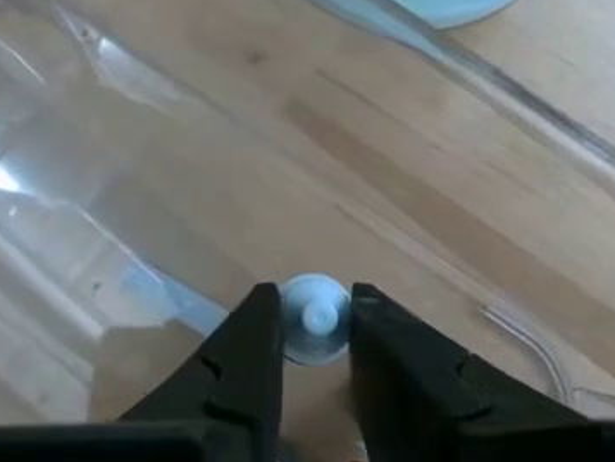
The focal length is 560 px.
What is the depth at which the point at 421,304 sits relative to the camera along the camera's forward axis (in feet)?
0.538

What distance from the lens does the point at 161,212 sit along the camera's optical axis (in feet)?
0.536

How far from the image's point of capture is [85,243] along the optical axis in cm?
16.1

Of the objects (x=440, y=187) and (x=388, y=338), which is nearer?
(x=388, y=338)

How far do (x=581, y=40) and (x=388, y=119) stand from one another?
66 millimetres

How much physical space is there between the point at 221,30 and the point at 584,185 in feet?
0.392

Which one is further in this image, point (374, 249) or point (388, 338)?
point (374, 249)

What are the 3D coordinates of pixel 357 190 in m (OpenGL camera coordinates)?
(0.014, 0.012, -0.167)

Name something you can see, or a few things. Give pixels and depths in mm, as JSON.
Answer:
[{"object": "small bottle", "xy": [312, 318], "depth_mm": 106}]

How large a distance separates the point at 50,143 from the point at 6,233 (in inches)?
1.18

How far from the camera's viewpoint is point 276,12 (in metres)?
0.173

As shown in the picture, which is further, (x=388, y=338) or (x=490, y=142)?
(x=490, y=142)

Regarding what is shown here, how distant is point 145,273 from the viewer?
0.161m

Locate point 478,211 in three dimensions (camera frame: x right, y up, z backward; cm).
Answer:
(5.0, 0.6, -16.8)

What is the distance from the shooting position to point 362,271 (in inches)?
6.47

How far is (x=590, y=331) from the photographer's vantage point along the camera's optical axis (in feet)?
0.543

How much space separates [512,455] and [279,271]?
11.7cm

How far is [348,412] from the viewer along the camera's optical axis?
159mm
